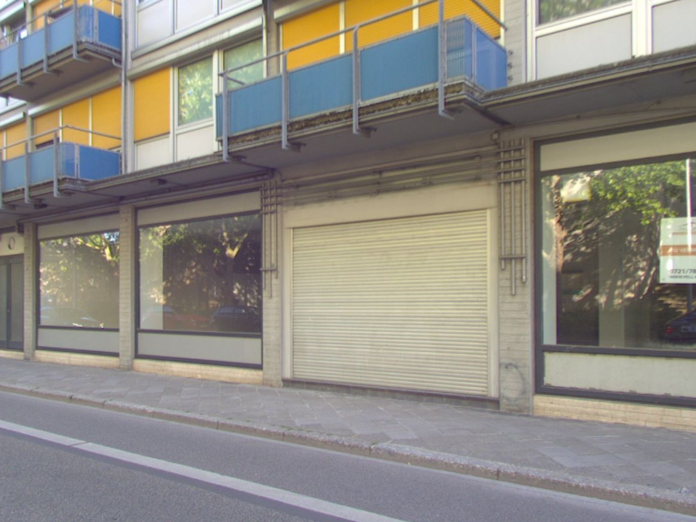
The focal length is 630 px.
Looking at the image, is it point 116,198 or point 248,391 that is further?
point 116,198

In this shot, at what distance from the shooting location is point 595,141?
26.2ft

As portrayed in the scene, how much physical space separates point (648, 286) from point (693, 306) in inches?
246

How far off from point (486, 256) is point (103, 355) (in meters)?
8.71

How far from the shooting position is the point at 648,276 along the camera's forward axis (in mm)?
14748

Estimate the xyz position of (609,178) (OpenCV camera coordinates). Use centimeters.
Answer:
(332, -101, 884)

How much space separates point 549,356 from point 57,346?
36.6ft

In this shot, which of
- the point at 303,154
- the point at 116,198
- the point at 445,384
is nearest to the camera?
the point at 445,384

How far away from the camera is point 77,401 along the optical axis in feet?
31.2

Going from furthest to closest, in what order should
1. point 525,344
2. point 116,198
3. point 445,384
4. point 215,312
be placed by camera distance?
point 215,312, point 116,198, point 445,384, point 525,344

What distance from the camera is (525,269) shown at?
27.1 feet

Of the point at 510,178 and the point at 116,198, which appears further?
the point at 116,198

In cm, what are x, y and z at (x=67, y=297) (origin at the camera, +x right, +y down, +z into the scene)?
(-728, 90, 1550)

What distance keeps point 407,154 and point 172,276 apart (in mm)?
11353

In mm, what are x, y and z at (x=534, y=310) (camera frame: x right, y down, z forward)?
(2267, 609, 8216)

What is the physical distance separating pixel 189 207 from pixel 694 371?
8.31 m

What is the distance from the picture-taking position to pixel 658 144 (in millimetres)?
7673

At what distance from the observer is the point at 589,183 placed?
8.38m

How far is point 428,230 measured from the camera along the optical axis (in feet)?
30.0

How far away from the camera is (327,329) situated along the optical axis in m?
9.98

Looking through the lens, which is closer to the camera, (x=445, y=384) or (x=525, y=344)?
(x=525, y=344)

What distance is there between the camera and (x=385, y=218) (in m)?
9.47

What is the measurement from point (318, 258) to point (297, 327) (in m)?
1.17
